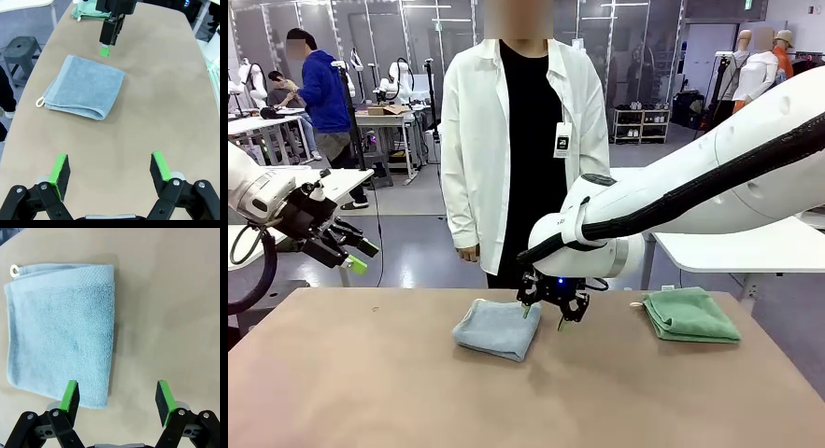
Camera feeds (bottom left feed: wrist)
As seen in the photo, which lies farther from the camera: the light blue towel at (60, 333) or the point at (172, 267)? the light blue towel at (60, 333)
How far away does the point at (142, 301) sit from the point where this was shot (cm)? 18.0 centimetres
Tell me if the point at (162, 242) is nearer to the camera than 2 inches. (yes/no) no
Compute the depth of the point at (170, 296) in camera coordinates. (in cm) 16.9 centimetres
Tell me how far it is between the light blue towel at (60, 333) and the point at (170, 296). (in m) 0.146 metres
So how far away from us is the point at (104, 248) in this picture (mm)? 176 millimetres
